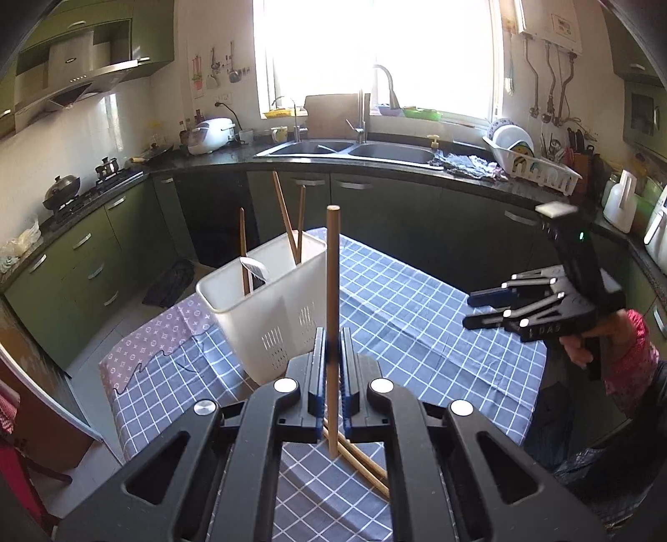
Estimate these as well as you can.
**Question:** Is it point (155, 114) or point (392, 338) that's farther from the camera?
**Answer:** point (155, 114)

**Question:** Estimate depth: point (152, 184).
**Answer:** 134.6 centimeters

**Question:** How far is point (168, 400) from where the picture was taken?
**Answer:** 28.7 centimeters

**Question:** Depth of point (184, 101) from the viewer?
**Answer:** 141.5 centimeters

